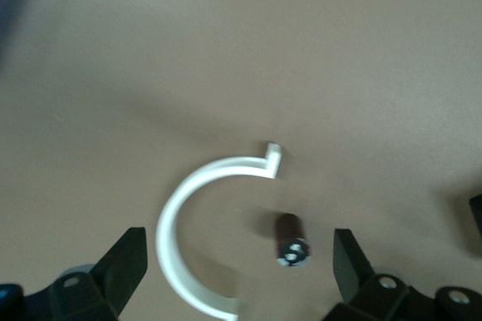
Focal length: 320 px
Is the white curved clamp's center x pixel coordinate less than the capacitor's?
yes
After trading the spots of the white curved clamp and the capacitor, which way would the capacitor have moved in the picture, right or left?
left
